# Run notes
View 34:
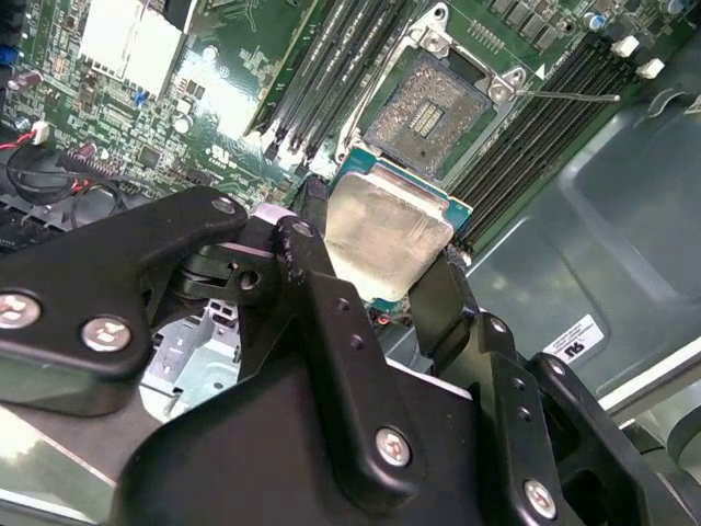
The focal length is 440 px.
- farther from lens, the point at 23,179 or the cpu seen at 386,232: The point at 23,179.
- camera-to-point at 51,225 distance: 281 mm.
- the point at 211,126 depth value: 260 mm.
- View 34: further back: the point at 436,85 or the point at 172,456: The point at 436,85.
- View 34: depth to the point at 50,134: 266 mm.
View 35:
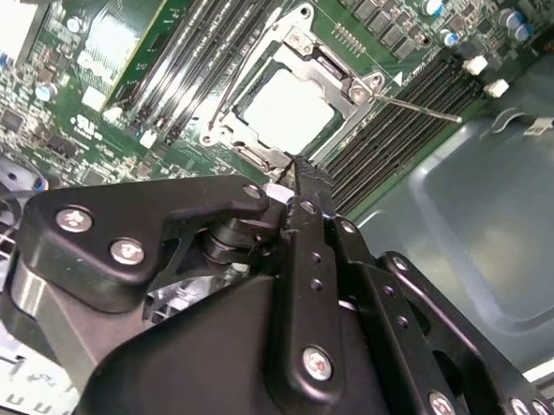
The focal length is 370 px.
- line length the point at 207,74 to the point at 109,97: 56 mm.
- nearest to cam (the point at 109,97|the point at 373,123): The point at 109,97.
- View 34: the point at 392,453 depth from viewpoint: 60 mm.
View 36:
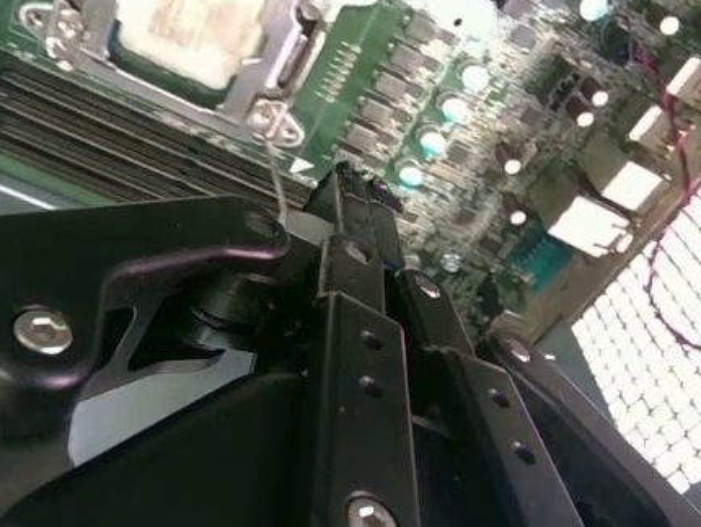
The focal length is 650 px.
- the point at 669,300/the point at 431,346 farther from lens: The point at 669,300.
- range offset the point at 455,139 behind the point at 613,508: 138 mm.
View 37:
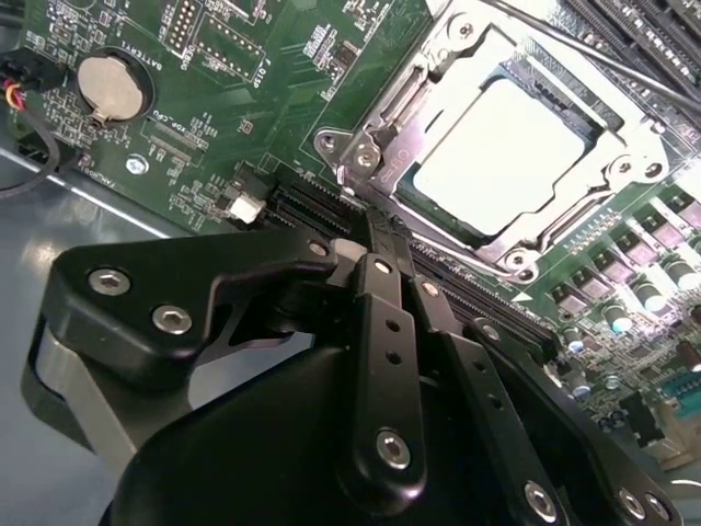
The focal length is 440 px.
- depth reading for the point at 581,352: 196 mm.
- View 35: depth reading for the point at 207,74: 212 mm.
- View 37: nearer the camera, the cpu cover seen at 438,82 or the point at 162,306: The point at 162,306.
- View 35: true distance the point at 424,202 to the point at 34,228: 211 mm.
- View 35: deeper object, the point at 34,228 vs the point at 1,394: The point at 1,394.
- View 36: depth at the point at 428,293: 129 mm.
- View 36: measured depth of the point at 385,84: 215 mm.
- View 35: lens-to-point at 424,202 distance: 228 mm.
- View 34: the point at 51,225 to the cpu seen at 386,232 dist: 248 mm.
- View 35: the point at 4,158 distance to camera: 254 mm.
